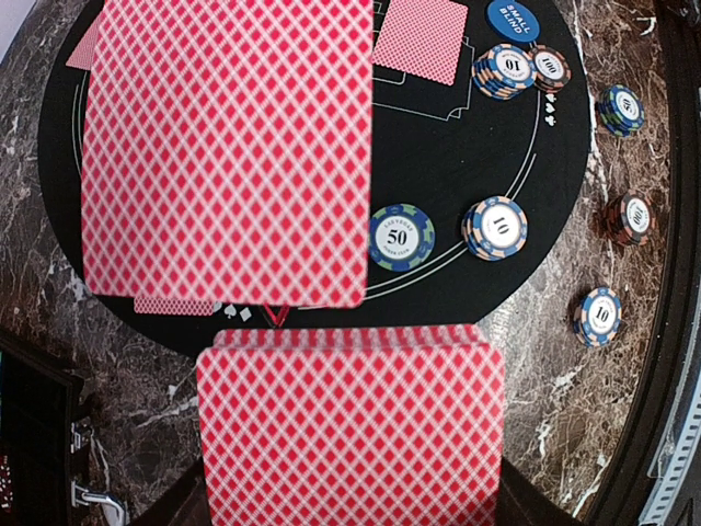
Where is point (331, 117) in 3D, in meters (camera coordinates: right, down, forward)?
(-0.002, -0.027, 0.065)

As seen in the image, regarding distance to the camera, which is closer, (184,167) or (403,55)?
(184,167)

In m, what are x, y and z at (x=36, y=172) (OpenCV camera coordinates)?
(-0.270, -0.082, 0.251)

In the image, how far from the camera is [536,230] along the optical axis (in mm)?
241

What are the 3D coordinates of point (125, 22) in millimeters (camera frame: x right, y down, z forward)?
(-47, -53, 61)

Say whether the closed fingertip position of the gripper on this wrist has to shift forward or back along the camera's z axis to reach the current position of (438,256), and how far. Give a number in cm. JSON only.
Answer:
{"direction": "forward", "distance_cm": 14.8}

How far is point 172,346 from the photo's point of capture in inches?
9.40

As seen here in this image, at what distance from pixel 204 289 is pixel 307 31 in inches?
2.10

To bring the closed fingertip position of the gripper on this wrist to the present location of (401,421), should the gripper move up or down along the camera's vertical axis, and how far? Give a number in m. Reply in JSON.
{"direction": "up", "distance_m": 0.024}

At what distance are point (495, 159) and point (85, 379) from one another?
344 millimetres

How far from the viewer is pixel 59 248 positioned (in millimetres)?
246

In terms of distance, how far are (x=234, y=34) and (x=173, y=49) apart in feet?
0.043

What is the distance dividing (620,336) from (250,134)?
1.002 ft

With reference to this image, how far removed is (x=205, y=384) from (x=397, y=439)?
0.132 ft

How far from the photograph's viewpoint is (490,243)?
227 millimetres

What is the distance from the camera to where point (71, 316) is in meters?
0.243

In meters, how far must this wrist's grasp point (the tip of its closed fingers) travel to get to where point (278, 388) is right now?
0.040

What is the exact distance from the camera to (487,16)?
0.248m

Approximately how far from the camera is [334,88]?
0.211 ft

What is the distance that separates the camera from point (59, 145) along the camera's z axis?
0.249m

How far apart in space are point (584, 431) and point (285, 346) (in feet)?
0.931

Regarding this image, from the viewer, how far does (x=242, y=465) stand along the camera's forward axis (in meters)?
0.069

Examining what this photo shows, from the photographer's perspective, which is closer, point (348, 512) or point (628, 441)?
point (348, 512)

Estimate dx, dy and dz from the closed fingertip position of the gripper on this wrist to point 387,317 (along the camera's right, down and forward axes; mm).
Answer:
(27, -20, 146)

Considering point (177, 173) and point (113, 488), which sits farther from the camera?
point (113, 488)
